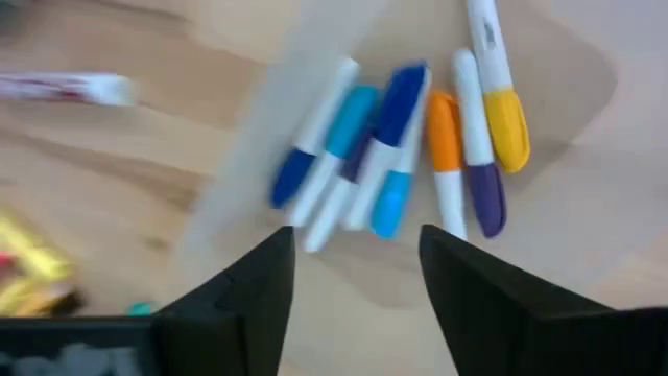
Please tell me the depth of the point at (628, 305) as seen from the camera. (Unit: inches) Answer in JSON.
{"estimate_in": 6.5}

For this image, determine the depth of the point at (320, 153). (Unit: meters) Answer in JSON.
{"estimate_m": 0.176}

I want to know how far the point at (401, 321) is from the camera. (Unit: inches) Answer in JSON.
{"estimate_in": 8.0}

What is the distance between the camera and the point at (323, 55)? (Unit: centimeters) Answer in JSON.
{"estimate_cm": 17.3}

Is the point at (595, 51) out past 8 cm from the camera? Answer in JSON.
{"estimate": true}

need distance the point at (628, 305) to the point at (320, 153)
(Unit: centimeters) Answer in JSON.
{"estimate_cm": 17.1}

